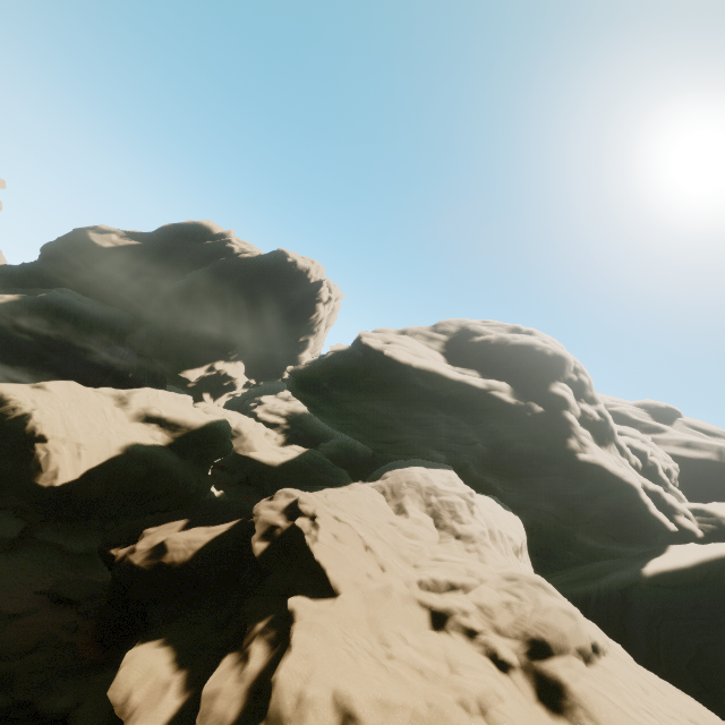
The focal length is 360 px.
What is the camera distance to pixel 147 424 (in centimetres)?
2583

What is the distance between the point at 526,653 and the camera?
8.91 meters

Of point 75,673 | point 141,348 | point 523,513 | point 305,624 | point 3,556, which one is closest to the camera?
point 305,624

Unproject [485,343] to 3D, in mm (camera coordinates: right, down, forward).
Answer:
(10627, -1616, 31344)

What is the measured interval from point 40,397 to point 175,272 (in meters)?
42.2

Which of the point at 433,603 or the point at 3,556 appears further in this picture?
the point at 3,556

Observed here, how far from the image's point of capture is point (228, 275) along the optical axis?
52.4m

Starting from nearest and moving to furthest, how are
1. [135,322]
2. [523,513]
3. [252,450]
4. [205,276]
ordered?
1. [523,513]
2. [252,450]
3. [135,322]
4. [205,276]

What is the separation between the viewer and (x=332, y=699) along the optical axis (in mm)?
6633

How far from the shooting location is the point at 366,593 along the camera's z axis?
9500 mm

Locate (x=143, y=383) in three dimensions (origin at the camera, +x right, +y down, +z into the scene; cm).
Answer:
(-2534, 242, 4191)

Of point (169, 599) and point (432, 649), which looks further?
point (169, 599)

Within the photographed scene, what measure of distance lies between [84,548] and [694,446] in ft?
228

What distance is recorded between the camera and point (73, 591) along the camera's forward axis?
43.3 feet

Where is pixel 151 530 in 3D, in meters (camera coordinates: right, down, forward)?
(-7.39, 5.88, 12.68)

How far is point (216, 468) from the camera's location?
4191cm

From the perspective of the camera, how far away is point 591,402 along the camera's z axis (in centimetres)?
3519

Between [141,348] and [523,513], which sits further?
[141,348]

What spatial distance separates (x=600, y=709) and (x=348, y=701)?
18.6ft

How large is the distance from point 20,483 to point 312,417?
35717mm

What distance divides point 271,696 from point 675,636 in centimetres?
2633

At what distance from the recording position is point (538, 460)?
2812 cm

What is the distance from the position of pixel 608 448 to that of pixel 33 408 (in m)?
43.0
